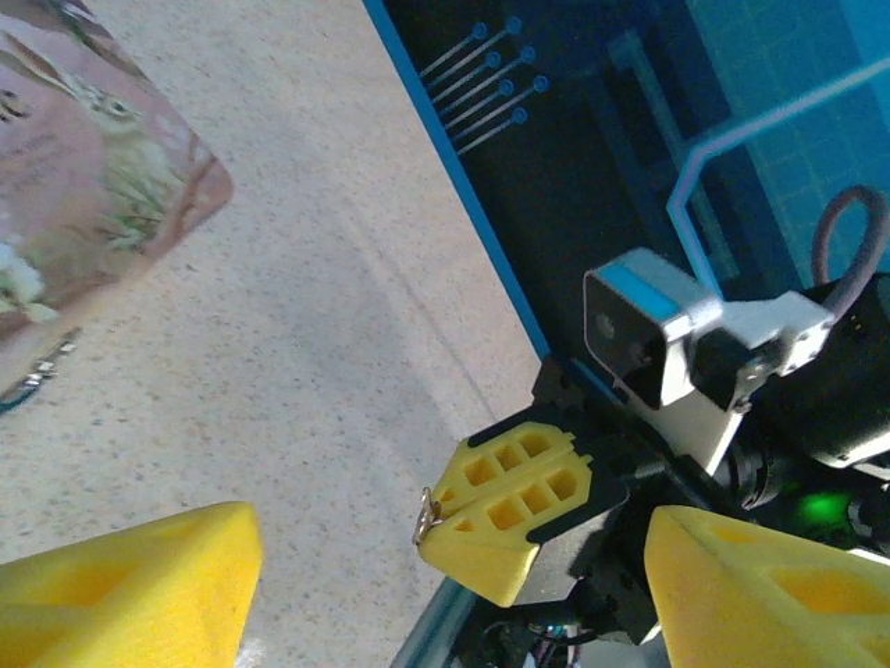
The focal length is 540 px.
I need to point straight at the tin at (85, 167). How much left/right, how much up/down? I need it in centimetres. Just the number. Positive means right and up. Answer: [-14.9, +3.4]
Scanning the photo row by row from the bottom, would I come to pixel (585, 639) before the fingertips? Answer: yes
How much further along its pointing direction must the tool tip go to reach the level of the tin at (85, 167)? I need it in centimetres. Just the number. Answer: 15.2
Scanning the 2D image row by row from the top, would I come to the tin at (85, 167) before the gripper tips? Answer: yes
